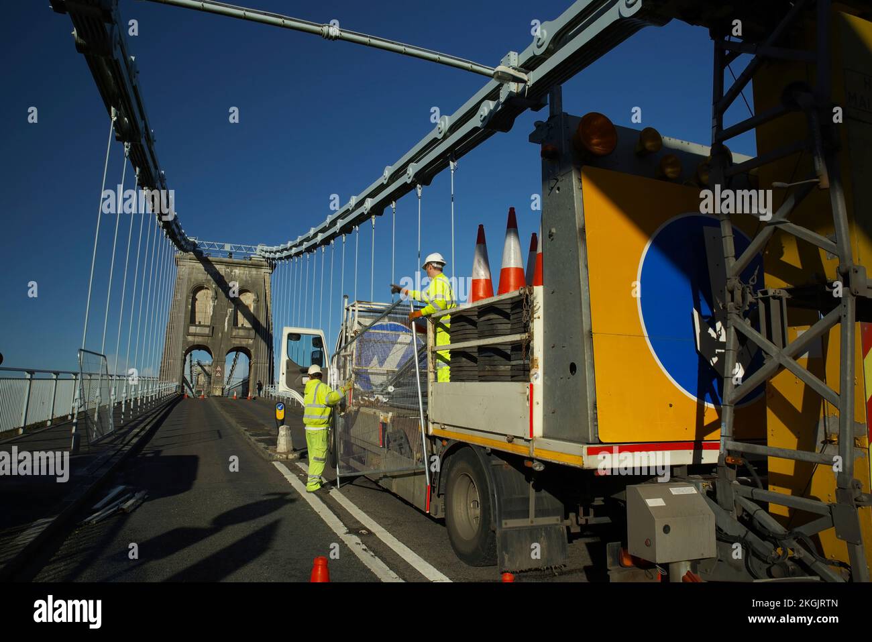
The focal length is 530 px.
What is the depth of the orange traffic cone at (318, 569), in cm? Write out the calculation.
Edges: (320, 555), (320, 582)
Real span ≈ 15.4 cm
Span in the image = 582 - 555 = 27 px
Depth = focal length × real span / span in the image = 530 × 15.4 / 27 = 302.3 cm
